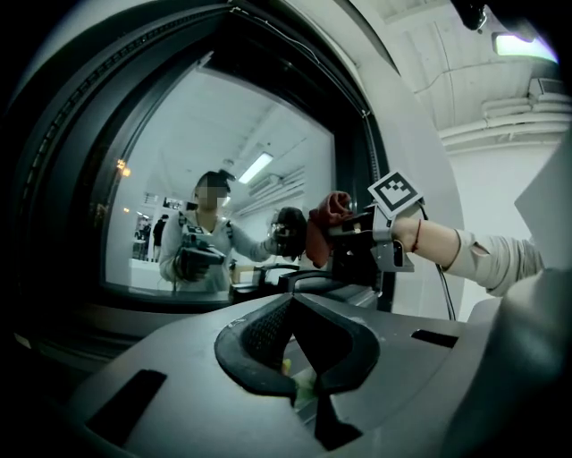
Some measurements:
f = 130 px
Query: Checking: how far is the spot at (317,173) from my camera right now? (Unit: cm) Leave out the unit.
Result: 68.1
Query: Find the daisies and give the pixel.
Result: not in view
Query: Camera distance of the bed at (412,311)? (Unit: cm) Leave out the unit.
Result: no bed visible
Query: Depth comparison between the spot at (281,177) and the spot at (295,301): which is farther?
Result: spot at (281,177)
